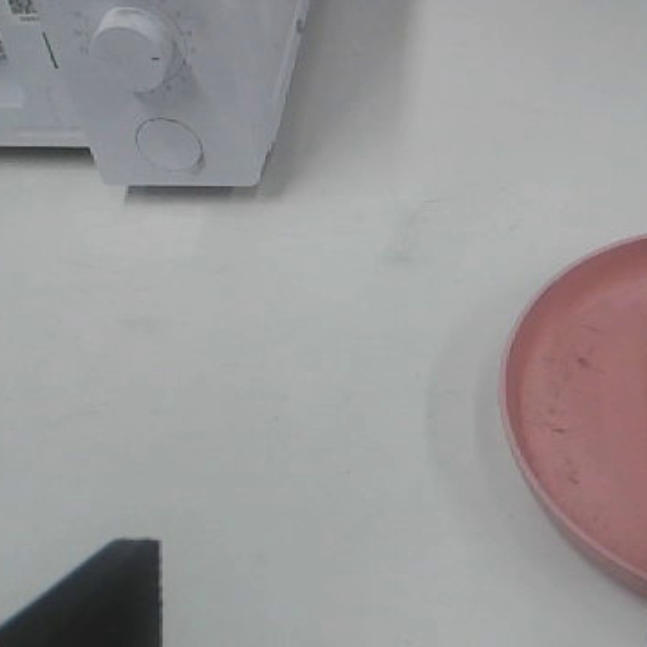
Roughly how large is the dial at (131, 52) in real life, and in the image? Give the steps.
Actual size ≈ 3.5 cm
Endpoints: (114, 74), (159, 17)
Apparent size = √((159 - 114)² + (74 - 17)²) = 73 px
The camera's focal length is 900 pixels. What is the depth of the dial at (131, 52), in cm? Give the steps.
Depth = focal length · actual size / apparent size = 900 · 3.5 / 73 = 43.2 cm
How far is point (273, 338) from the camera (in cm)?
46.4
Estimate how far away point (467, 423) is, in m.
0.426
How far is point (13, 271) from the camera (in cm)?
50.4
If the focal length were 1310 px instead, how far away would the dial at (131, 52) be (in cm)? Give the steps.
Depth = focal length · actual size / apparent size = 1310 · 3.5 / 73 = 62.8 cm
